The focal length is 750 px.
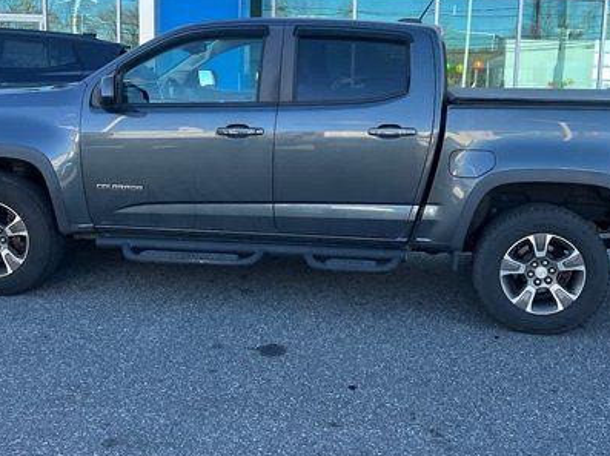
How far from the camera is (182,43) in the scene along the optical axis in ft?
15.9

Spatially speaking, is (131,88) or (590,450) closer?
(590,450)

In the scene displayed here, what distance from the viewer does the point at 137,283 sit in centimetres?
552

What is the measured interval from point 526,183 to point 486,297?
2.41 feet

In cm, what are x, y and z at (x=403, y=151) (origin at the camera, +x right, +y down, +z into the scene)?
(60, -46, 452)

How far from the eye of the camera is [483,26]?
15.6m

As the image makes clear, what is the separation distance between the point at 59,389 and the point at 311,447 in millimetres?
1350

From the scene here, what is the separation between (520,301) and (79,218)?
2854mm

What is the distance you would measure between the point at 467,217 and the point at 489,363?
883 millimetres

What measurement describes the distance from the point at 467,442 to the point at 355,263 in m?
1.60

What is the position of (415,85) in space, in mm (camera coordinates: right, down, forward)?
(682, -880, 4591)

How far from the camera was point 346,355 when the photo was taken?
14.0ft

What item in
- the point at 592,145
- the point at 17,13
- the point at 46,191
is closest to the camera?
the point at 592,145

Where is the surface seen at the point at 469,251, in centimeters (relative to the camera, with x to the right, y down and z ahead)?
(106, 15, 484)

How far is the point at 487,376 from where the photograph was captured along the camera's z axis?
13.1 ft

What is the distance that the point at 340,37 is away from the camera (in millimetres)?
4805

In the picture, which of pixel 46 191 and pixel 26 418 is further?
pixel 46 191

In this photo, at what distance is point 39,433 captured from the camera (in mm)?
3361

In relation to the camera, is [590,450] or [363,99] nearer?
[590,450]

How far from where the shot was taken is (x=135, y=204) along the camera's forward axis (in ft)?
16.0

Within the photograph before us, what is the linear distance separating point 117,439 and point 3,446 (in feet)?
1.51

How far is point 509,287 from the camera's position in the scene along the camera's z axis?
4604 millimetres

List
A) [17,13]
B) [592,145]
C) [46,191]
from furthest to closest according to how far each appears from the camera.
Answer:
[17,13] → [46,191] → [592,145]
